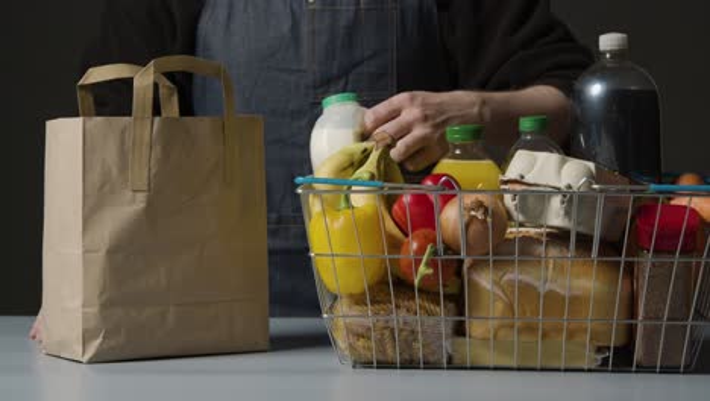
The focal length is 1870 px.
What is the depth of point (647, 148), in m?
2.171
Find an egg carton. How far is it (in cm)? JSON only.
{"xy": [565, 195], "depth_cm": 194.8}
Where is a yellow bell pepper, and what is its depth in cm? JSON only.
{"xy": [349, 242], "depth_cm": 200.6}
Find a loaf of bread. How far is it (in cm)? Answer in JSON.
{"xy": [548, 292], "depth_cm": 197.8}
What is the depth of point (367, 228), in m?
2.006
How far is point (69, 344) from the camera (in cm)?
215.6
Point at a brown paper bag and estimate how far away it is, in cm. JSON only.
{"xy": [155, 227], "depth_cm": 214.3}
